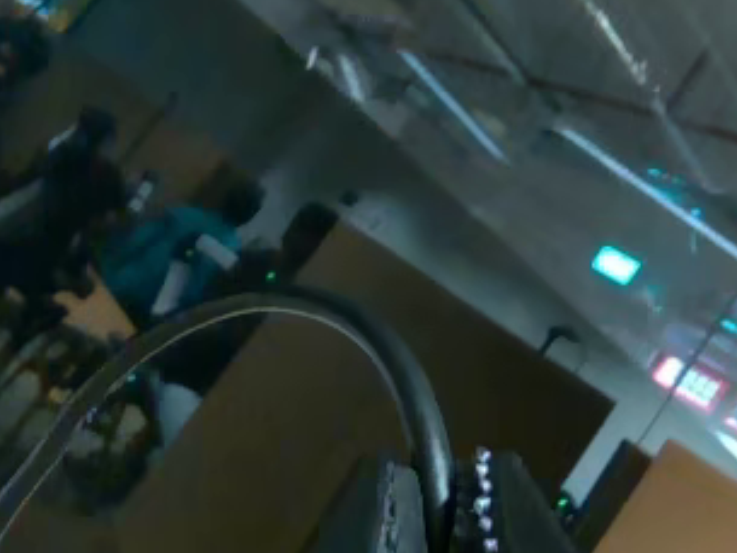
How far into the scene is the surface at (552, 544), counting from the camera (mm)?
71 mm.

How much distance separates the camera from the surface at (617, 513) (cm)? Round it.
99 cm.

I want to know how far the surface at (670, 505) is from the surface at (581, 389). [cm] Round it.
22 cm.

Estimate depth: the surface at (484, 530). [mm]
78 mm.

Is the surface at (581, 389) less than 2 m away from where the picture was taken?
Yes.

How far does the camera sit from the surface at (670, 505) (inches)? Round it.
36 in.

